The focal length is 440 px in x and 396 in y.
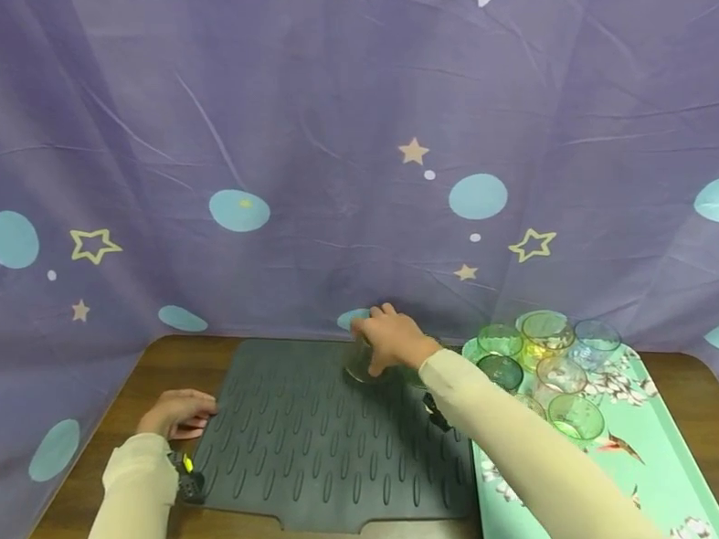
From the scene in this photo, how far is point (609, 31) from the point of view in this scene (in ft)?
1.274

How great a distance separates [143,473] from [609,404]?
0.656 metres

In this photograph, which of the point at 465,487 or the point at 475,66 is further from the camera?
the point at 465,487

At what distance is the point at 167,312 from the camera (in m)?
0.761

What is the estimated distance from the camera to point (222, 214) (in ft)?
1.844

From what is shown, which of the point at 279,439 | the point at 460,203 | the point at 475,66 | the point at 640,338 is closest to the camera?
the point at 475,66

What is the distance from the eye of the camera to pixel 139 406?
722 mm

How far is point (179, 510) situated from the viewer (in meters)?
0.586

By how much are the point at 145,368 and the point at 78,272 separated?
24.4 centimetres

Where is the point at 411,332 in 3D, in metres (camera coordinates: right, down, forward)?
(0.068, 0.091, 0.561)

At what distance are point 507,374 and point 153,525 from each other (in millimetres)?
492

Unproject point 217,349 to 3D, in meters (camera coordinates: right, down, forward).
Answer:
(-0.260, 0.165, 0.824)

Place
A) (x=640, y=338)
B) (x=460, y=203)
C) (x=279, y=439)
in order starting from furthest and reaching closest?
(x=640, y=338) → (x=279, y=439) → (x=460, y=203)

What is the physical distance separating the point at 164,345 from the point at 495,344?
594mm

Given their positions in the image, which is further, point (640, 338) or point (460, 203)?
point (640, 338)

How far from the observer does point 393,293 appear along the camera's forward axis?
692 millimetres

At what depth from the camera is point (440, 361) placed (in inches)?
18.79

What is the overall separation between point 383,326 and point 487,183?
9.67 inches

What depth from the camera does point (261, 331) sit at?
815mm

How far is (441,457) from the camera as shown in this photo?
0.617 m

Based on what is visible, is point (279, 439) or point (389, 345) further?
point (279, 439)

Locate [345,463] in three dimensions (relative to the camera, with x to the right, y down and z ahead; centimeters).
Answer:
(-1.8, 30.9, 62.1)

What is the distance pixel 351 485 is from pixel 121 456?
11.39 inches
